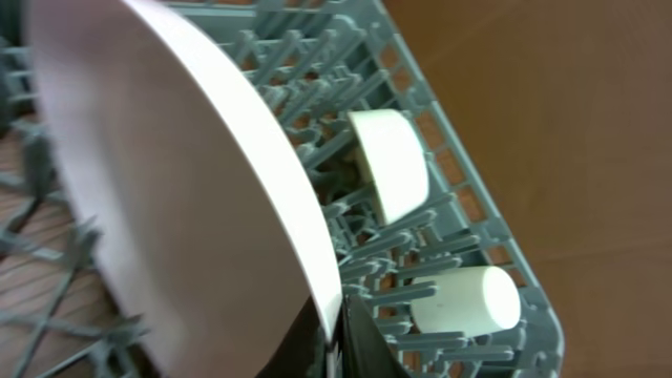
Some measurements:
Q1. Hey, which is nearer the camera, the surface at (47, 242) or the surface at (495, 44)?
(1) the surface at (495, 44)
(2) the surface at (47, 242)
A1. (2) the surface at (47, 242)

Q2. distance camera the surface at (435, 331)
(1) 32 cm
(2) 15 cm
A2. (1) 32 cm

Q3. the surface at (19, 202) further than 40 cm from cam
(1) No
(2) Yes
A3. (1) No

Q4. Which object has the greater depth, the surface at (26, 279) or the surface at (594, 282)?
(1) the surface at (594, 282)
(2) the surface at (26, 279)
A4. (1) the surface at (594, 282)

Q5. Say the depth of the surface at (607, 90).
(1) 19 cm
(2) 85 cm
(3) 40 cm
A5. (3) 40 cm

